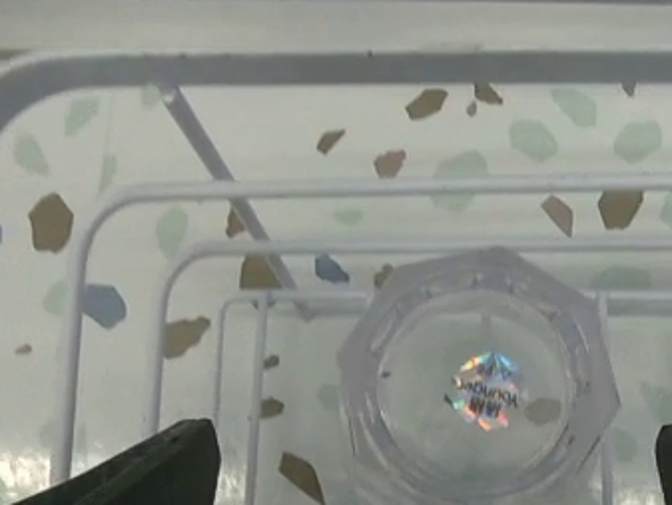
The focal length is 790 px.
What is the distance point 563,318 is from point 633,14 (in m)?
0.160

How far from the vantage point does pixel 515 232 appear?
0.768ft

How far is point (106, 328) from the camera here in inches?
9.77

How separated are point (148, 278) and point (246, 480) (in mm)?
69

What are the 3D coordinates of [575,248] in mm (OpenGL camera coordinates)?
(71, 1, -229)

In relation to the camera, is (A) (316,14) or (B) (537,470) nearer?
(B) (537,470)

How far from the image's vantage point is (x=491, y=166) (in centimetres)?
24.2

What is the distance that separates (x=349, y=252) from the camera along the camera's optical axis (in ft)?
0.794

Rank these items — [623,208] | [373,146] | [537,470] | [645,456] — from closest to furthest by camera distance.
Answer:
[537,470]
[645,456]
[623,208]
[373,146]

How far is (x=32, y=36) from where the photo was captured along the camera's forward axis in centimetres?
28.5

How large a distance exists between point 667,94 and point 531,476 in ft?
0.519

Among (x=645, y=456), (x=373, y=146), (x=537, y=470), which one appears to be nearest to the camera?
(x=537, y=470)

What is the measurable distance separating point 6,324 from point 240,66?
159mm

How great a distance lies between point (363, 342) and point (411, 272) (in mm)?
15

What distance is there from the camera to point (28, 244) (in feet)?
0.856

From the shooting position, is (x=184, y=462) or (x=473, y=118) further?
(x=473, y=118)

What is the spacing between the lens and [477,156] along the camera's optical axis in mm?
244

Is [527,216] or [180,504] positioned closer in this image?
[180,504]

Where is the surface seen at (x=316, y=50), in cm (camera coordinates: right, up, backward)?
(-0.3, 3.1, -12.7)

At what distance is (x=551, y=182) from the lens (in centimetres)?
23.3

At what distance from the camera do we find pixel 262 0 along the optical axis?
0.900 feet

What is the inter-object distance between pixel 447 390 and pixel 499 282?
2.1 centimetres

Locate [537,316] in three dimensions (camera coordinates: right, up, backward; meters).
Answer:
(0.035, -0.011, -0.134)
